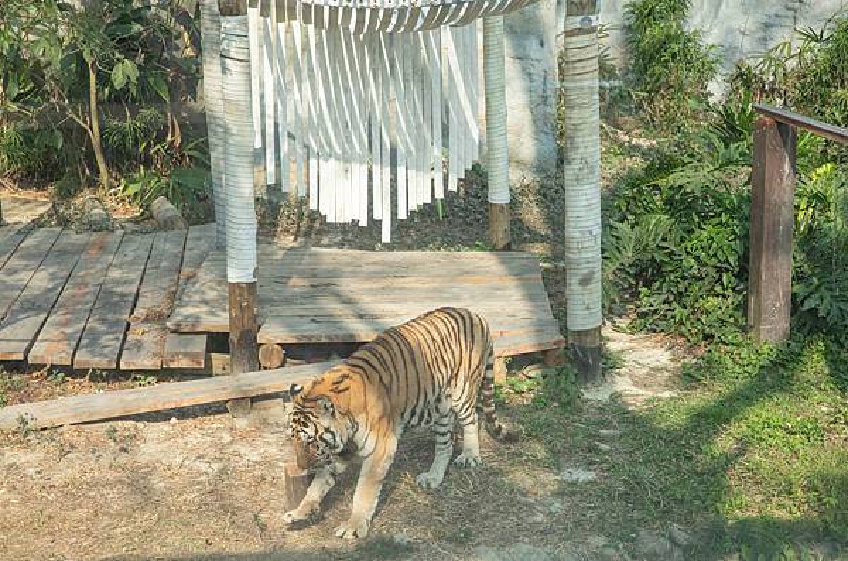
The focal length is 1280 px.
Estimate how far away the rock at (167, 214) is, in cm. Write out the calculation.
Edges: (159, 196), (180, 228)
True size ≈ 29.6 cm
Size in pixels = sqrt((180 - 159)^2 + (228 - 196)^2) = 38 px
Depth = focal length * true size / size in pixels = 1280 * 29.6 / 38 = 997.1 cm
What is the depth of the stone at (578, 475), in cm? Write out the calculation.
Edges: (559, 475), (597, 475)
True size ≈ 18.2 cm
Size in pixels = 597 - 559 = 38 px
Depth = focal length * true size / size in pixels = 1280 * 18.2 / 38 = 613.1 cm
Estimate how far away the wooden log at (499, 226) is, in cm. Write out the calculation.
Edges: (498, 204), (501, 250)
True size ≈ 31.5 cm
Size in pixels = sqrt((501 - 498)^2 + (250 - 204)^2) = 46 px
Depth = focal length * true size / size in pixels = 1280 * 31.5 / 46 = 876.5 cm
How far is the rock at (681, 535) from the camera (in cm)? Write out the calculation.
Edges: (669, 525), (688, 544)
True size ≈ 11.5 cm
Size in pixels = sqrt((688 - 669)^2 + (544 - 525)^2) = 27 px
Depth = focal length * true size / size in pixels = 1280 * 11.5 / 27 = 545.2 cm
